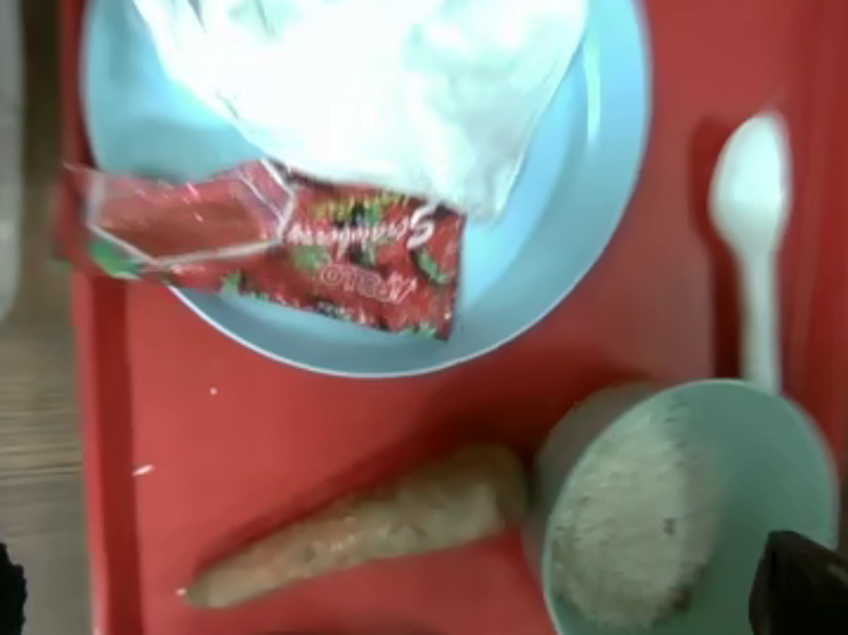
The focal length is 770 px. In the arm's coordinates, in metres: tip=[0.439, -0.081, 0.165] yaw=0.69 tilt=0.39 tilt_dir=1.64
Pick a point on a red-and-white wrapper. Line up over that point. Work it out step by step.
Red-and-white wrapper: at (291, 246)
Where the gripper would land: (267, 333)
Gap right in the image ≈ 0.008 m
Gap up in the image ≈ 0.028 m
Image right, in the arm's axes = (cos(yaw), sin(yaw)) = (cos(0.69), sin(0.69)) = (0.771, 0.637)
Image up, in the arm's axes = (-sin(yaw), cos(yaw)) = (-0.637, 0.771)
Move = gap right · image right + gap up · image up = 0.008 · (0.771, 0.637) + 0.028 · (-0.637, 0.771) = (-0.012, 0.027) m
Goal = tip + move = (0.439, -0.081) + (-0.012, 0.027) = (0.427, -0.054) m
Distance to move = √((-0.012)² + 0.027²) = 0.030 m
Lined up before moving (within 0.02 m)? 0.030 ≥ 0.02, so no
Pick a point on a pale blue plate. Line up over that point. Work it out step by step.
Pale blue plate: at (575, 180)
Where the gripper would land: (267, 333)
Gap right in the image ≈ 0.112 m
Gap up in the image ≈ 0.051 m
Image right, in the arm's axes = (cos(yaw), sin(yaw)) = (cos(0.69), sin(0.69)) = (0.771, 0.637)
Image up, in the arm's axes = (-sin(yaw), cos(yaw)) = (-0.637, 0.771)
Move = gap right · image right + gap up · image up = 0.112 · (0.771, 0.637) + 0.051 · (-0.637, 0.771) = (0.054, 0.111) m
Goal = tip + move = (0.439, -0.081) + (0.054, 0.111) = (0.493, 0.030) m
Distance to move = √(0.054² + 0.111²) = 0.123 m
Lined up before moving (within 0.02 m)? 0.123 ≥ 0.02, so no
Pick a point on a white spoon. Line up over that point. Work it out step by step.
White spoon: at (752, 227)
Where the gripper would land: (267, 333)
Gap right in the image ≈ 0.189 m
Gap up in the image ≈ 0.034 m
Image right, in the arm's axes = (cos(yaw), sin(yaw)) = (cos(0.69), sin(0.69)) = (0.771, 0.637)
Image up, in the arm's axes = (-sin(yaw), cos(yaw)) = (-0.637, 0.771)
Move = gap right · image right + gap up · image up = 0.189 · (0.771, 0.637) + 0.034 · (-0.637, 0.771) = (0.124, 0.147) m
Goal = tip + move = (0.439, -0.081) + (0.124, 0.147) = (0.563, 0.066) m
Distance to move = √(0.124² + 0.147²) = 0.192 m
Lined up before moving (within 0.02 m)? 0.192 ≥ 0.02, so no
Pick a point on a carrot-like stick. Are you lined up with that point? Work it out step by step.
Carrot-like stick: at (362, 534)
Where the gripper would land: (267, 333)
Gap right in the image ≈ 0.030 m
Gap up in the image ≈ -0.069 m
Image right, in the arm's axes = (cos(yaw), sin(yaw)) = (cos(0.69), sin(0.69)) = (0.771, 0.637)
Image up, in the arm's axes = (-sin(yaw), cos(yaw)) = (-0.637, 0.771)
Move = gap right · image right + gap up · image up = 0.030 · (0.771, 0.637) + (-0.069) · (-0.637, 0.771) = (0.067, -0.034) m
Goal = tip + move = (0.439, -0.081) + (0.067, -0.034) = (0.506, -0.115) m
Distance to move = √(0.067² + (-0.034)²) = 0.075 m
Lined up (within 0.02 m)? 0.075 ≥ 0.02, so no
